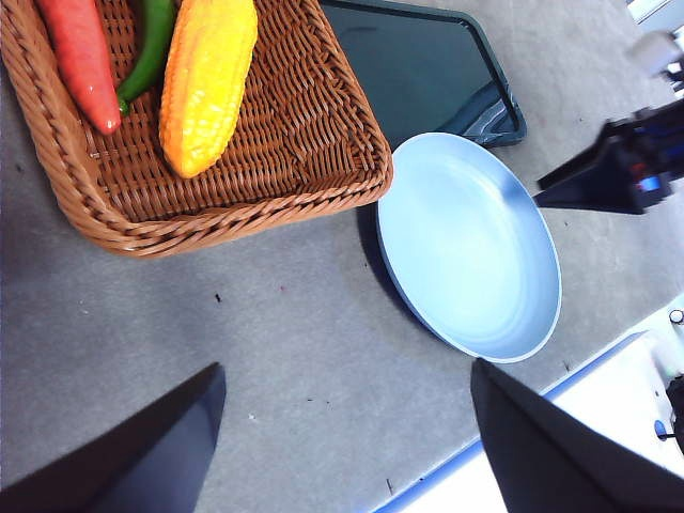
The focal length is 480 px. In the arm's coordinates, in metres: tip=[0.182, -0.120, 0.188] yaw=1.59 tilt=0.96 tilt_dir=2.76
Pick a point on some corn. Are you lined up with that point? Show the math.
Corn: at (215, 34)
Spot straight below the gripper: (193, 454)
Error right in the picture ~ -0.037 m (measured in the arm's xy plane; from this camera angle, the point appears right of the landing spot)
Error up in the picture ~ 0.220 m
Picture right, in the arm's axes = (cos(yaw), sin(yaw)) = (cos(1.59), sin(1.59)) = (-0.019, 1.000)
Picture up, in the arm's axes = (-sin(yaw), cos(yaw)) = (-1.000, -0.019)
Move = error right * picture right + error up * picture up = -0.037 * (-0.019, 1.000) + 0.220 * (-1.000, -0.019) = (-0.219, -0.041) m
New position = tip + move = (0.182, -0.120) + (-0.219, -0.041) = (-0.037, -0.161) m
Length of the move = sqrt((-0.219)**2 + (-0.041)**2) = 0.223 m
Lined up (within 0.02 m)? 0.223 >= 0.02, so no
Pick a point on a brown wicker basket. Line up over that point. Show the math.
Brown wicker basket: at (307, 155)
Spot straight below the gripper: (193, 454)
Error right in the picture ~ 0.043 m
Error up in the picture ~ 0.194 m
Picture right, in the arm's axes = (cos(yaw), sin(yaw)) = (cos(1.59), sin(1.59)) = (-0.019, 1.000)
Picture up, in the arm's axes = (-sin(yaw), cos(yaw)) = (-1.000, -0.019)
Move = error right * picture right + error up * picture up = 0.043 * (-0.019, 1.000) + 0.194 * (-1.000, -0.019) = (-0.195, 0.039) m
New position = tip + move = (0.182, -0.120) + (-0.195, 0.039) = (-0.013, -0.081) m
Length of the move = sqrt((-0.195)**2 + 0.039**2) = 0.199 m
Lined up before the move (within 0.02 m)? 0.199 >= 0.02, so no
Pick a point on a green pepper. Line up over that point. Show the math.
Green pepper: at (155, 31)
Spot straight below the gripper: (193, 454)
Error right in the picture ~ -0.069 m
Error up in the picture ~ 0.230 m
Picture right, in the arm's axes = (cos(yaw), sin(yaw)) = (cos(1.59), sin(1.59)) = (-0.019, 1.000)
Picture up, in the arm's axes = (-sin(yaw), cos(yaw)) = (-1.000, -0.019)
Move = error right * picture right + error up * picture up = -0.069 * (-0.019, 1.000) + 0.230 * (-1.000, -0.019) = (-0.229, -0.073) m
New position = tip + move = (0.182, -0.120) + (-0.229, -0.073) = (-0.047, -0.193) m
Length of the move = sqrt((-0.229)**2 + (-0.073)**2) = 0.240 m
Lined up before the move (within 0.02 m)? 0.240 >= 0.02, so no
